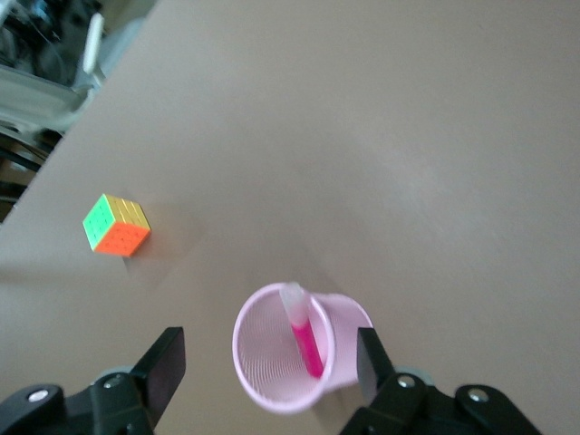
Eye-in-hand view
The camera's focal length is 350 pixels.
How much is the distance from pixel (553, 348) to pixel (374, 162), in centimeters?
21.3 centimeters
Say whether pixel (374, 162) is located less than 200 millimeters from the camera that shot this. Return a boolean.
false
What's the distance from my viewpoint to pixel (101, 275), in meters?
0.568 meters
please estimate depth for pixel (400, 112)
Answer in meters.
0.355 meters
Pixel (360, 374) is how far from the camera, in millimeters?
144 millimeters
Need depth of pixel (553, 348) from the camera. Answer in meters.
0.253 meters
